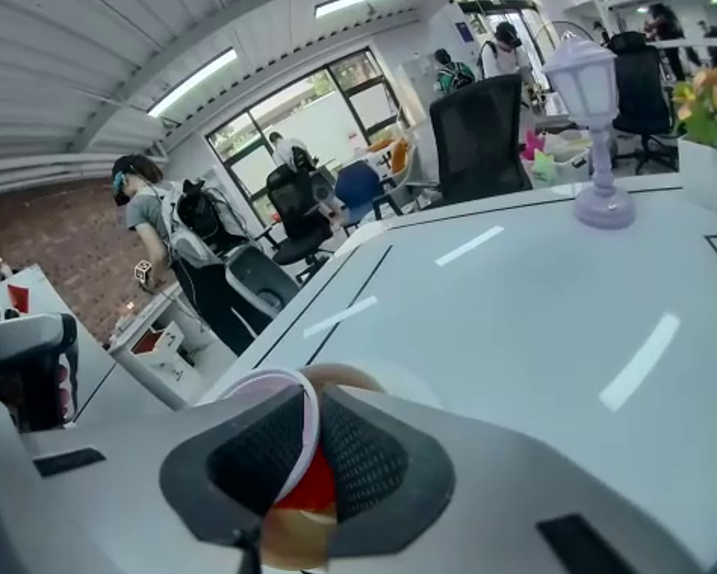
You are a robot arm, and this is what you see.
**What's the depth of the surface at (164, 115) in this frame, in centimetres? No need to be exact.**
204 centimetres

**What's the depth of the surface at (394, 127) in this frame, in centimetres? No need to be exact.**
380 centimetres

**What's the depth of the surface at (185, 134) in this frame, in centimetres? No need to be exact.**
265 centimetres

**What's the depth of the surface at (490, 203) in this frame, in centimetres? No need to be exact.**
33 centimetres

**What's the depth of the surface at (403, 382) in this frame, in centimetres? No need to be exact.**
17 centimetres

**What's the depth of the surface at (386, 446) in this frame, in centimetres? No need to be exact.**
6 centimetres

